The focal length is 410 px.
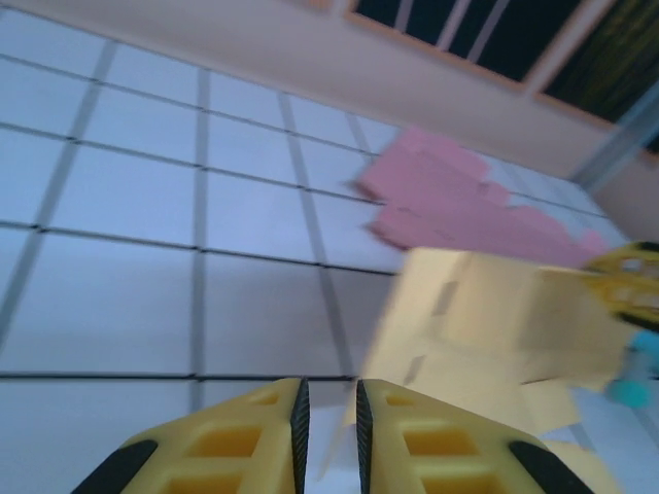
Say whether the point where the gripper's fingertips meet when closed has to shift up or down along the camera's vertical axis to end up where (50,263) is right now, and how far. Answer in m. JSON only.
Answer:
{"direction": "up", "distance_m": 0.025}

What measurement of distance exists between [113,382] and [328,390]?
12.5 cm

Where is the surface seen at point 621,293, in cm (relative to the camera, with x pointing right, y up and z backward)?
(18.5, -2.8, -25.3)

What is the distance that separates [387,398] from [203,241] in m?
0.251

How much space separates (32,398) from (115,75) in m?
0.335

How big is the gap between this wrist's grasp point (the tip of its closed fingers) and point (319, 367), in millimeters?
182

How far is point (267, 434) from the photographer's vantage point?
0.067 meters

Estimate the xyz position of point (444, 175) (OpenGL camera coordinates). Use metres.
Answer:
(0.158, 0.100, -0.552)

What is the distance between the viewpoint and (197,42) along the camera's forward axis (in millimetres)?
506

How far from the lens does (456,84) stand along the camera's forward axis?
619 millimetres

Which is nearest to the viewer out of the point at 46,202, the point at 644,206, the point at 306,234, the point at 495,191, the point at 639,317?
the point at 639,317

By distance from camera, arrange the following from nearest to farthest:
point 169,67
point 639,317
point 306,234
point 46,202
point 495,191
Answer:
point 639,317, point 46,202, point 306,234, point 169,67, point 495,191

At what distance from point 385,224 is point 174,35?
1.155ft

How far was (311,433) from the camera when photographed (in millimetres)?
237

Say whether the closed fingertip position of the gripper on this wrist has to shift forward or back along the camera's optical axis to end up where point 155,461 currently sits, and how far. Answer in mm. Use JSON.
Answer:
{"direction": "back", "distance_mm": 35}

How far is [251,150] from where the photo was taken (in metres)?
0.413

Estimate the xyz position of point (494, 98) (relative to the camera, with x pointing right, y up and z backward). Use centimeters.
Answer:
(26.8, 24.3, -64.9)

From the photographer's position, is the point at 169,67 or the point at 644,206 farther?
the point at 644,206

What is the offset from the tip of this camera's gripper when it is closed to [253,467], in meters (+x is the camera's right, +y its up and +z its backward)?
(-0.012, 0.003, 0.036)

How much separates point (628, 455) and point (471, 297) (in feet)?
0.813

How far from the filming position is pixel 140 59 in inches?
17.61

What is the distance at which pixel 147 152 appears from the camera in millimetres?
348

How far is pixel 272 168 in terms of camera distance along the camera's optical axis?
0.406 meters

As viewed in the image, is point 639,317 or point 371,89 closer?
point 639,317

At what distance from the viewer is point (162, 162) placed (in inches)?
13.67

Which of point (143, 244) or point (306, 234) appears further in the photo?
point (306, 234)

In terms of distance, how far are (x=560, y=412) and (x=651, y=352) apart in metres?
0.192
